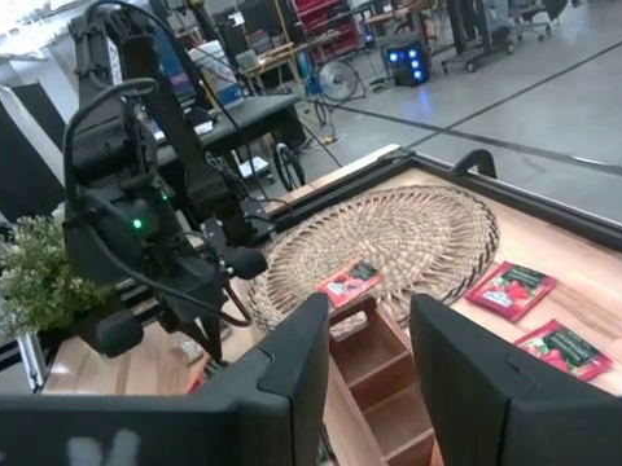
To close the horizontal gap between the red strawberry sachet near (x=516, y=285) and the gripper by moving only the gripper, should it be shifted left or right? right
Assuming grippers parked at each side edge of the image and the closer one picks things up, will the right gripper pick up the red strawberry sachet near (x=516, y=285)? yes
